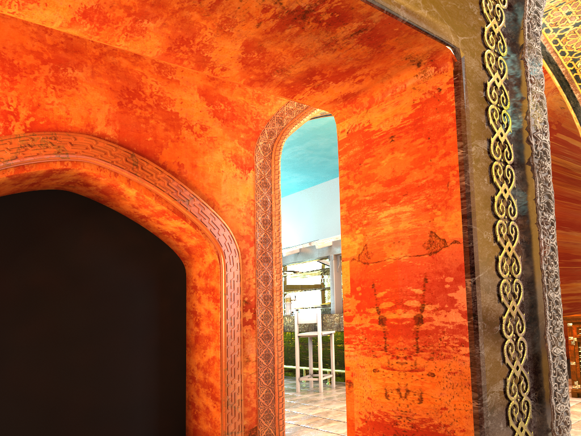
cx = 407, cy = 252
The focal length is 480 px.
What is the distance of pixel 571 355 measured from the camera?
6260mm

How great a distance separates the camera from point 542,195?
299 cm

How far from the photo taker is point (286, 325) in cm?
979

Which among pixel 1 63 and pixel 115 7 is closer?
pixel 115 7

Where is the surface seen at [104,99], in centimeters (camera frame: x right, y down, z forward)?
(-270, -135, 428)

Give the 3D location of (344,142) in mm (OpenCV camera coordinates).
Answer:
(-455, -770, 3390)

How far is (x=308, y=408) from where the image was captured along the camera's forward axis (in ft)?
21.6

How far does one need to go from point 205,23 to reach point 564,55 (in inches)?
183

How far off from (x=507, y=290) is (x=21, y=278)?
14.3 ft

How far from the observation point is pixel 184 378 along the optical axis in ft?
17.4

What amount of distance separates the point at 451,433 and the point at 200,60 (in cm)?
246

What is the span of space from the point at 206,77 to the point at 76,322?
8.89ft

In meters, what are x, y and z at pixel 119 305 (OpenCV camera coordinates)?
(-2.91, 0.53, 4.91)

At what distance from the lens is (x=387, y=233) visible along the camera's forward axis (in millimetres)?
3036

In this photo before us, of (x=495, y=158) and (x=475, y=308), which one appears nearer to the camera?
(x=475, y=308)

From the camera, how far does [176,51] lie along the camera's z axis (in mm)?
2534

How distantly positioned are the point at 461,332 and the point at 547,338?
0.61 metres

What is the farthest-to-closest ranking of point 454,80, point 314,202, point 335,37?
point 314,202 → point 454,80 → point 335,37

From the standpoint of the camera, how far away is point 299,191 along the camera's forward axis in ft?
41.5

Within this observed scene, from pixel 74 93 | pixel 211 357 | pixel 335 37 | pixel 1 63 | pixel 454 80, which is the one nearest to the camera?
pixel 335 37

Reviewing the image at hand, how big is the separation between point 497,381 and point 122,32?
8.54 ft

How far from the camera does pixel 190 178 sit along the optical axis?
15.6 feet

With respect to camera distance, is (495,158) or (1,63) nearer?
(495,158)
